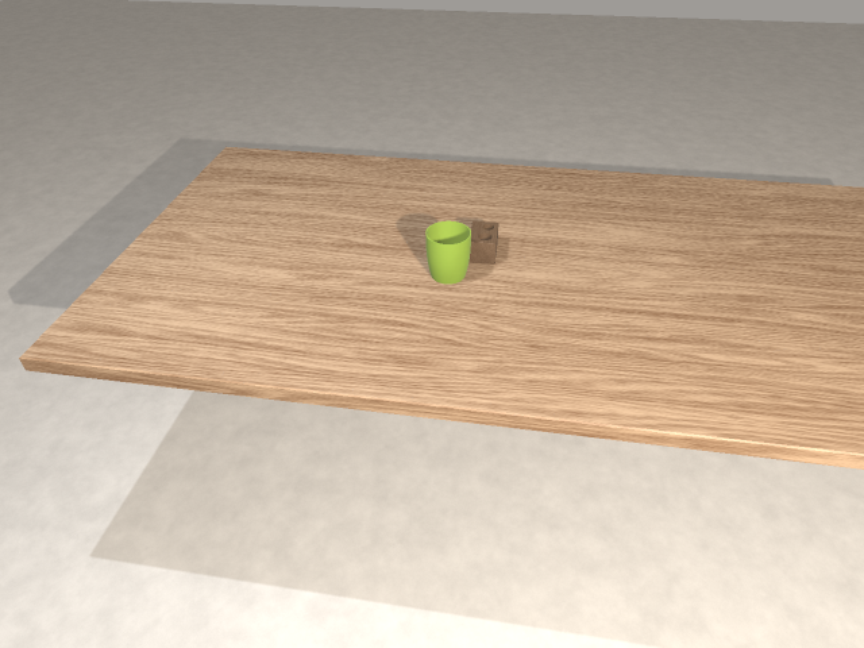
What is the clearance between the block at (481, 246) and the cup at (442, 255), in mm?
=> 14
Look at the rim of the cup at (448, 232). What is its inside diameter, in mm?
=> 75
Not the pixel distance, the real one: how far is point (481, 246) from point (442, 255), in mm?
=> 104
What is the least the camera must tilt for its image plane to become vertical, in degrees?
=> 39
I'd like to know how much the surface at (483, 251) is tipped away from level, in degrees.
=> 90
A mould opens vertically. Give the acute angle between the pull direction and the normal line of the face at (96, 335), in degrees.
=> 0
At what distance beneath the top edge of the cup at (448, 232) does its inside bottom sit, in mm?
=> 82
